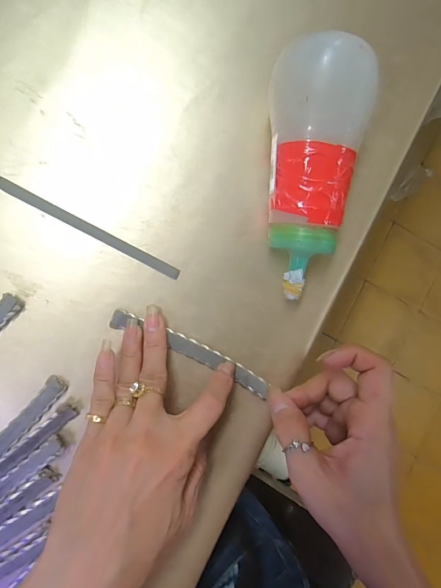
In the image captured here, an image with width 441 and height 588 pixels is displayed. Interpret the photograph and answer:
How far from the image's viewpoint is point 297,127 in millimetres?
222

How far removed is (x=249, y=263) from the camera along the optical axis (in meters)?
0.261

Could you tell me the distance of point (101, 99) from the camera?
0.250 meters

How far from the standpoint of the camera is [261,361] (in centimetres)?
26.1

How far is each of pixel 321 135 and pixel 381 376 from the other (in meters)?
0.154

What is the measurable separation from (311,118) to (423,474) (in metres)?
1.308

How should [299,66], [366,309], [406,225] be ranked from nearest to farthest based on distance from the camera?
[299,66]
[366,309]
[406,225]

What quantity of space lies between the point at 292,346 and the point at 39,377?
0.593ft

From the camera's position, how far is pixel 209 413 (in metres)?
0.216

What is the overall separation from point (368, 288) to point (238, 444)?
92.7 cm

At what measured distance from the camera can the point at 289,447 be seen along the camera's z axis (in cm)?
21.9

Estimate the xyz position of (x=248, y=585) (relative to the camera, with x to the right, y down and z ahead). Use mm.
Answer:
(26, 268, 326)

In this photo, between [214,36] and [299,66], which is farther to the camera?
[214,36]

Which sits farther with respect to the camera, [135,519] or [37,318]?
[37,318]

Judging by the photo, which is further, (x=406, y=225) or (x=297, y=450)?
(x=406, y=225)

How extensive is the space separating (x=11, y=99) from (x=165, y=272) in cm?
15.7

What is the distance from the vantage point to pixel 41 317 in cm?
24.5

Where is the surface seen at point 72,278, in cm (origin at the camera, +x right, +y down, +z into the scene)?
(-10.4, -1.1, 24.8)

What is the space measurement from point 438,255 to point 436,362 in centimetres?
32.9

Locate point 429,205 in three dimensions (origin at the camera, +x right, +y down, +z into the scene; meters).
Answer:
(0.691, -0.291, 1.170)

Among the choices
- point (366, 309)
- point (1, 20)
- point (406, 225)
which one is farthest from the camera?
point (406, 225)

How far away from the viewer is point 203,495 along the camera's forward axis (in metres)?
0.256

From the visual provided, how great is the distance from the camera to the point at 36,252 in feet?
0.798
